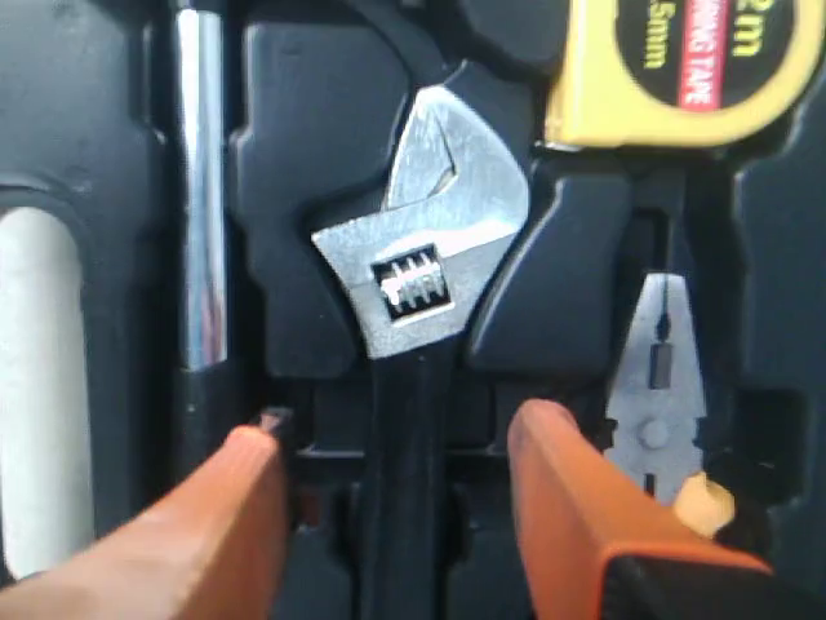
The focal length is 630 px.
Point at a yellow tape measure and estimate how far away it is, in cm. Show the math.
Position in the image: (685, 65)
Edge pixels: (562, 73), (812, 73)
Size in the image = 812 - 562 = 250 px
Physical size ≈ 5.3 cm
Depth = focal length * physical size / size in the image = 630 * 5.3 / 250 = 13.4 cm
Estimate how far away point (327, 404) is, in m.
0.15
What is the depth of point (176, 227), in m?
0.14
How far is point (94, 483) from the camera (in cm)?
14.4
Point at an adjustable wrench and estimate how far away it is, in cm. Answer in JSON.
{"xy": [418, 271], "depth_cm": 14.2}
